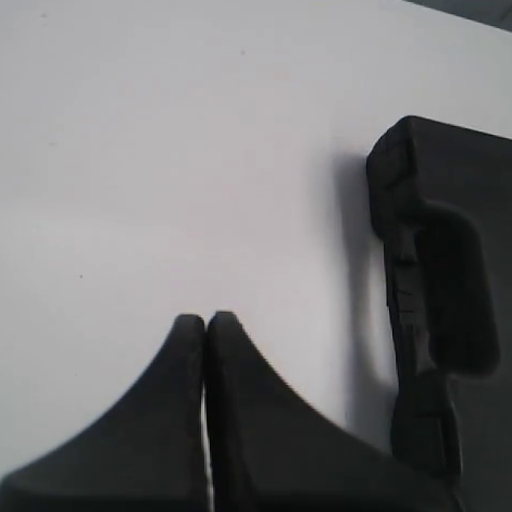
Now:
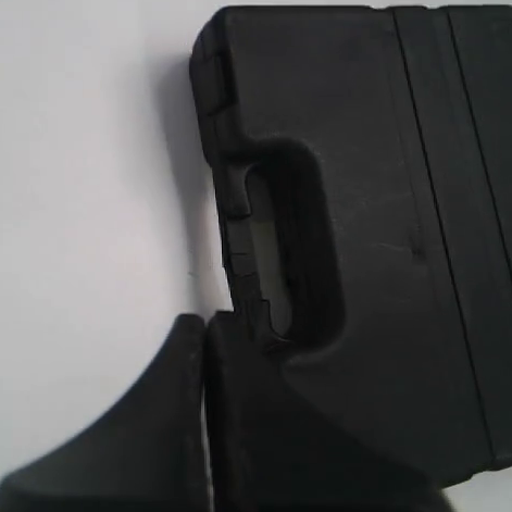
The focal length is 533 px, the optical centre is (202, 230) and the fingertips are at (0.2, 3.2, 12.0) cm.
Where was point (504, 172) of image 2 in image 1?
out of view
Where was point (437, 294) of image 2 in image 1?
out of view
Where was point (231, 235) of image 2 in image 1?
[398, 277]
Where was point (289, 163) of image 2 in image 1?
[452, 231]
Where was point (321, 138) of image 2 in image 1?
[480, 217]
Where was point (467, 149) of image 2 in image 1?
out of view
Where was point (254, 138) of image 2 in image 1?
[429, 202]
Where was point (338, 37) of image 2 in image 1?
[494, 154]
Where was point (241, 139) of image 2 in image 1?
[417, 202]
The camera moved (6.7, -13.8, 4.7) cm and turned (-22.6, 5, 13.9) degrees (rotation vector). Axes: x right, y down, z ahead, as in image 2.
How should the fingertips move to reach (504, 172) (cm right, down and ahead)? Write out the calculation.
In image 1: out of view, so can't triangulate
Depth ~ 30.6 cm
Right of the camera ~ 17.1 cm
Down from the camera ~ -3.3 cm
From the fingertips = (right, down, depth) - fingertips = (17.1, -3.3, 30.6) - (0.2, 3.2, 12.0) = (16.9, -6.5, 18.6) cm
Between the fingers? no
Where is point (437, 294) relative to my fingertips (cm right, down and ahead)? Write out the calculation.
In image 1: out of view, so can't triangulate
Depth ~ 28.2 cm
Right of the camera ~ 12.3 cm
Down from the camera ~ 3.3 cm
From the fingertips = (right, down, depth) - fingertips = (12.3, 3.3, 28.2) - (0.2, 3.2, 12.0) = (12.1, 0.1, 16.2) cm
Between the fingers? no
